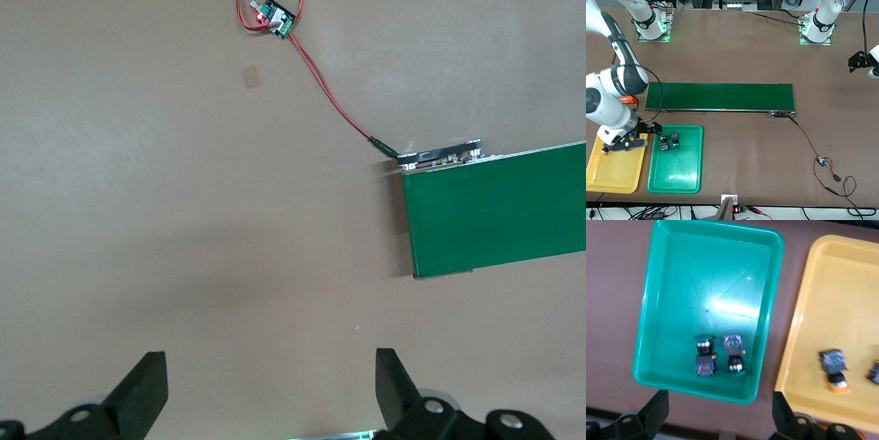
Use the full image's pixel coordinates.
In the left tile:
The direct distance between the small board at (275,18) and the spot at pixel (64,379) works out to 727 millimetres.
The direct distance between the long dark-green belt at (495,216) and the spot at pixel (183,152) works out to 466 millimetres.
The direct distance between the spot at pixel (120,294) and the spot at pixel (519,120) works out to 699 millimetres.
